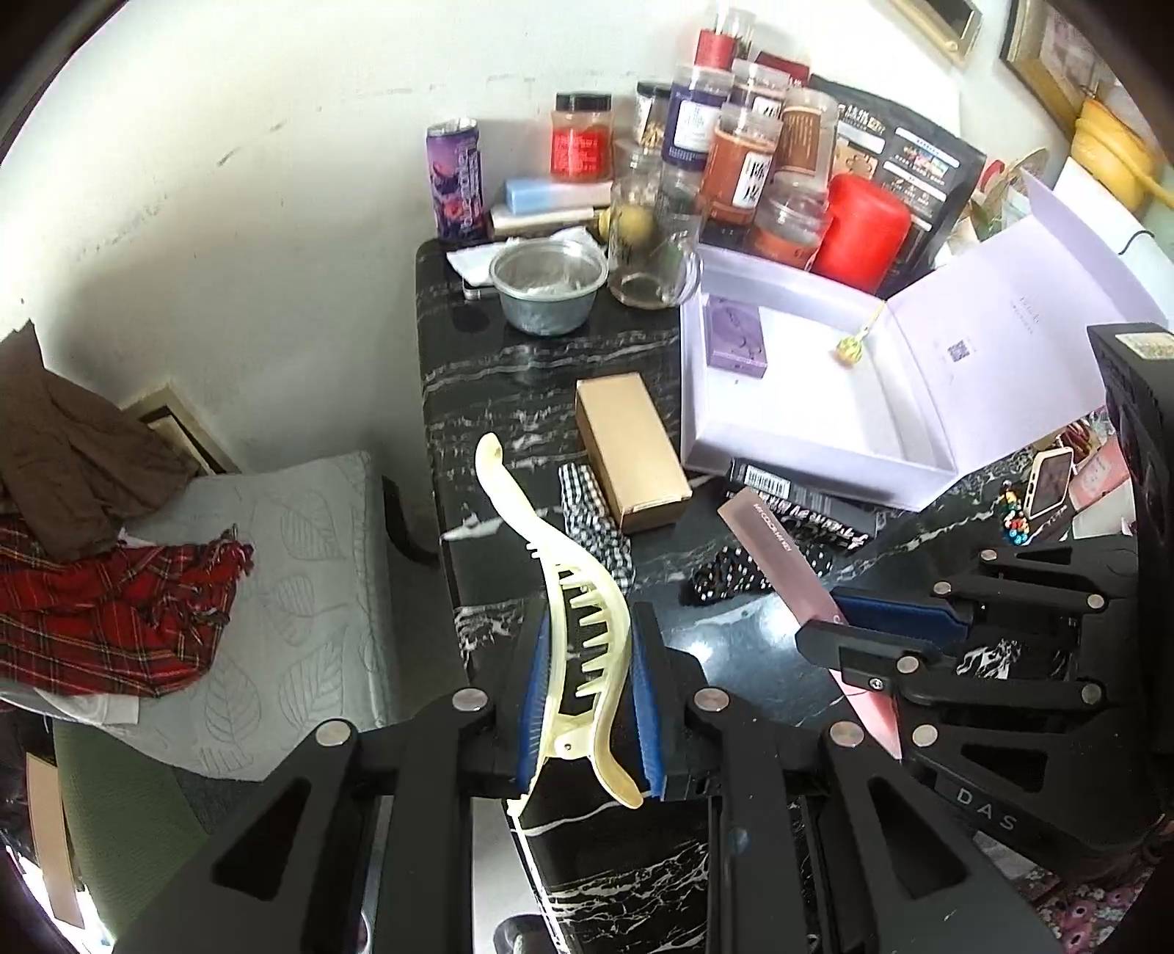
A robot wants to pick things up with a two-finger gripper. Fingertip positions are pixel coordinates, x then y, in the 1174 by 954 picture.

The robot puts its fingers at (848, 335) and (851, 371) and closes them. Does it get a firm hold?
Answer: Yes

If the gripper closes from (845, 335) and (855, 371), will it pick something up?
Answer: Yes

